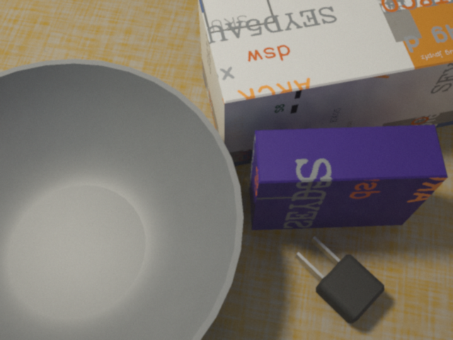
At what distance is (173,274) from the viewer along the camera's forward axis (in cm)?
26.4

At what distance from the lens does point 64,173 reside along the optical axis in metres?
0.295

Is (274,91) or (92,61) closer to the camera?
(274,91)

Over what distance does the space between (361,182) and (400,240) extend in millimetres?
74

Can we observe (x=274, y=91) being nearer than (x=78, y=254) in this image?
Yes

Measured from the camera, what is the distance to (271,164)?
9.06 inches

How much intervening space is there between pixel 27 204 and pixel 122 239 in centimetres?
5.9

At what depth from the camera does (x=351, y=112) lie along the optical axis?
0.273m

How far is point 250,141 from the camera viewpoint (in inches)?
10.96

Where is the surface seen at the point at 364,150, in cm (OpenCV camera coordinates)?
(6.3, -0.9, 23.3)

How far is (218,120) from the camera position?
284 millimetres

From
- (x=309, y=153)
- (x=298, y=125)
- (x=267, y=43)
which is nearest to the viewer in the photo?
(x=309, y=153)

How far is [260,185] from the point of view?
22.9 centimetres

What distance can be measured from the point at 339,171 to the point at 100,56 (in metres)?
0.189

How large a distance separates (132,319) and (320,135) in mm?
132

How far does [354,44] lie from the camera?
0.253m

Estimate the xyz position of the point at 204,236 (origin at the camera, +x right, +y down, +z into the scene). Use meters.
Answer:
(-0.011, 0.034, 0.260)
